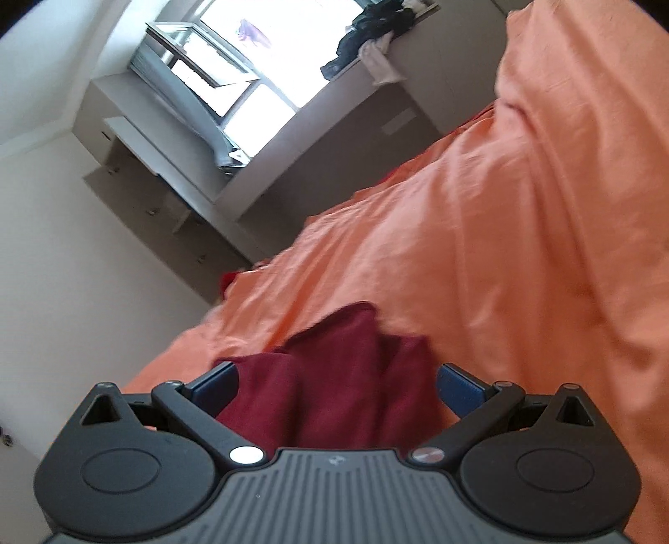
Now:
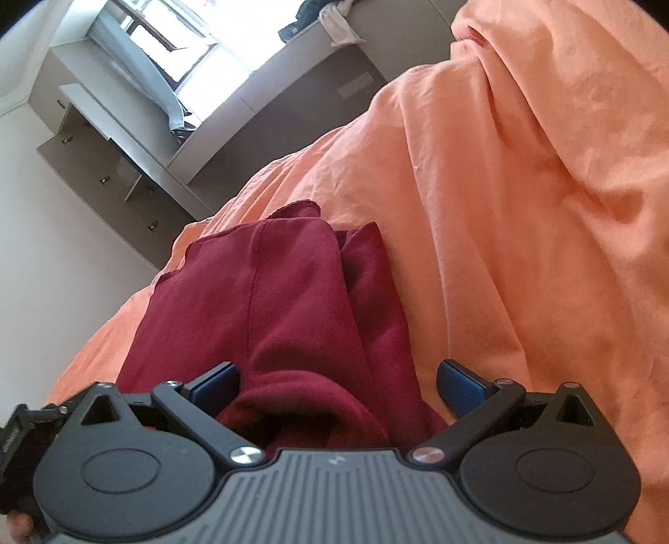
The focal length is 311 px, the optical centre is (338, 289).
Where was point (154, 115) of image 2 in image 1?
[200, 151]
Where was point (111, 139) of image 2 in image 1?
[158, 174]
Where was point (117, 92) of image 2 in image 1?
[163, 126]
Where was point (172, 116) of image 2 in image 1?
[219, 151]
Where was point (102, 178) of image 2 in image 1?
[149, 210]
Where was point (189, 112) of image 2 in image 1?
[235, 148]
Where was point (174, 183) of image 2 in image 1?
[224, 219]
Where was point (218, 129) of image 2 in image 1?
[266, 167]
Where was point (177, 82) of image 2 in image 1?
[221, 116]
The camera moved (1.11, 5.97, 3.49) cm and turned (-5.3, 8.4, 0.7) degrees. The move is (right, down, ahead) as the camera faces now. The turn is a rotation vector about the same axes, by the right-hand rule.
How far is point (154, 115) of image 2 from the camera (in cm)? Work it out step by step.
In image 1: (200, 151)
Lens distortion: too large to triangulate
Depth ≈ 171.2 cm
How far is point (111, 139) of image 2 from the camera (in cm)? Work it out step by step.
In image 1: (158, 174)
Lens distortion: too large to triangulate
Depth ≈ 132.3 cm
